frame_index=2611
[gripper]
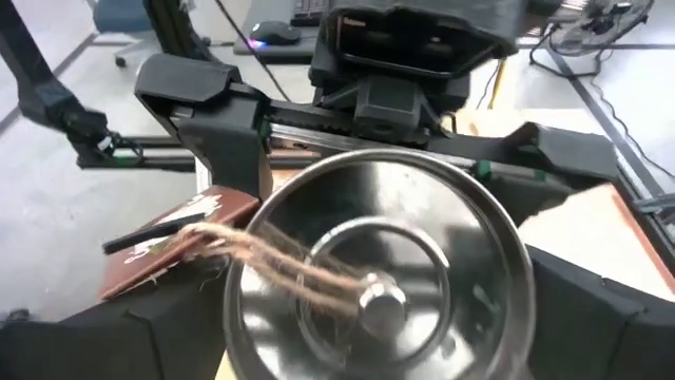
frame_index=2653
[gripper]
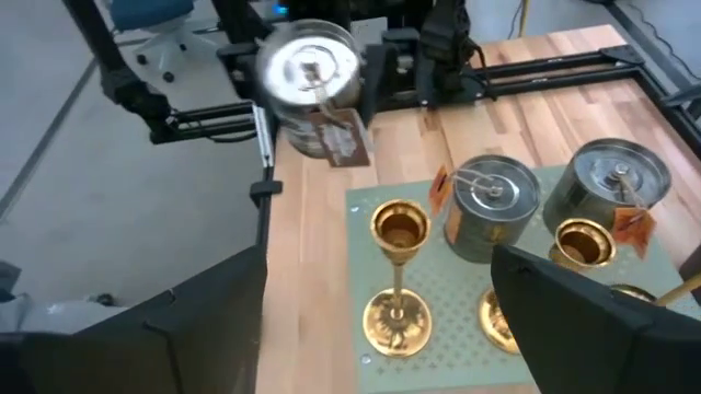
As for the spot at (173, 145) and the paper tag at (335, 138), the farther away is the spot at (173, 145).
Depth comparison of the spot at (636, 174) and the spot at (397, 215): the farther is the spot at (636, 174).
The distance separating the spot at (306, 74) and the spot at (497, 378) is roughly 0.30 meters.
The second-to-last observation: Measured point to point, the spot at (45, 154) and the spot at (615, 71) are 3.67 meters apart.
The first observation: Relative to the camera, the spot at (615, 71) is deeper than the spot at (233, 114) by 2.22 meters.
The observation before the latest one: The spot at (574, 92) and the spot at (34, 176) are 3.25 meters apart.
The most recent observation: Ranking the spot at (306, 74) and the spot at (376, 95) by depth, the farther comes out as the spot at (376, 95).
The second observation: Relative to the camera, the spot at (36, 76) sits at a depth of 2.68 meters.
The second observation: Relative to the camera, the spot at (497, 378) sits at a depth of 0.32 meters.
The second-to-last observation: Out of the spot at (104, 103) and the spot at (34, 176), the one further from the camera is the spot at (104, 103).
